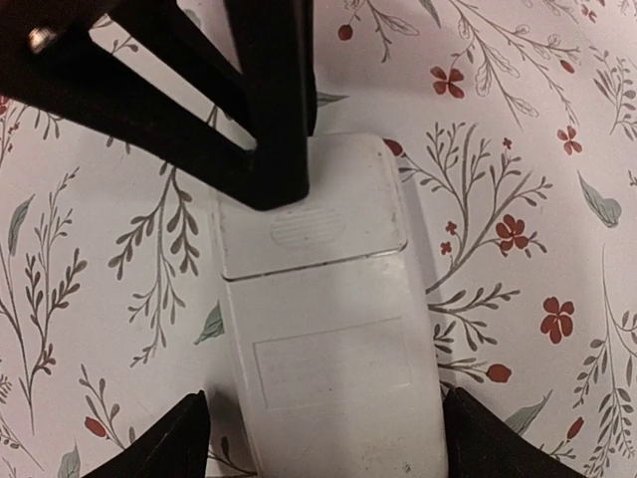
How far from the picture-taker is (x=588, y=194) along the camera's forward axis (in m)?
0.102

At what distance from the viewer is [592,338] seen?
0.312 ft

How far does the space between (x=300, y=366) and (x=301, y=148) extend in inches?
2.05

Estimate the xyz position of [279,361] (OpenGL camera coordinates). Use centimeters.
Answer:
(-1.0, -3.1, -8.1)

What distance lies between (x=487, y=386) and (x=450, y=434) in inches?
0.83

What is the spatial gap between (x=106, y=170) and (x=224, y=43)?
65mm

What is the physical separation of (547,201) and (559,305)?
0.121 feet

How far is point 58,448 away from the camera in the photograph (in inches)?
3.72

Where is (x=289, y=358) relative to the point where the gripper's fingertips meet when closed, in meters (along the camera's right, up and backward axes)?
(-0.009, 0.023, 0.012)

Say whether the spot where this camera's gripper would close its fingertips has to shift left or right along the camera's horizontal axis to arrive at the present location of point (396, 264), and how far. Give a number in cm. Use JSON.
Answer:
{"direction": "right", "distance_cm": 1.8}

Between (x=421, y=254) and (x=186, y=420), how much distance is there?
0.084 m

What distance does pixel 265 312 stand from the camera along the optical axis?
8.3 centimetres

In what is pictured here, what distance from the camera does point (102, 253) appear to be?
0.104m

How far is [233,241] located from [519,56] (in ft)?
0.426

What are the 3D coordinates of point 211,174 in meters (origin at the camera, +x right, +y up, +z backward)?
(-0.023, 0.013, -0.069)

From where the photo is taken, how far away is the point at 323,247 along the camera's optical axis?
8.5 centimetres

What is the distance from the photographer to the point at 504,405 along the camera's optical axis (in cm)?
9.4

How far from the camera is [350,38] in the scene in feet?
0.363

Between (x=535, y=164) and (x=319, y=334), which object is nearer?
(x=319, y=334)

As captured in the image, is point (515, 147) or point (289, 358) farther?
point (515, 147)

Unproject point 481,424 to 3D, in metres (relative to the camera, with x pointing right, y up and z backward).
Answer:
(0.040, -0.046, -0.069)

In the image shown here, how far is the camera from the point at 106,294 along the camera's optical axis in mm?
102

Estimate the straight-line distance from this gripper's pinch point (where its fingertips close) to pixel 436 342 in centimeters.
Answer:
4.0

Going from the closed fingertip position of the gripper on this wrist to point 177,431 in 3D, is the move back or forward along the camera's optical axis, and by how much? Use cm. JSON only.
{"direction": "back", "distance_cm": 2.0}
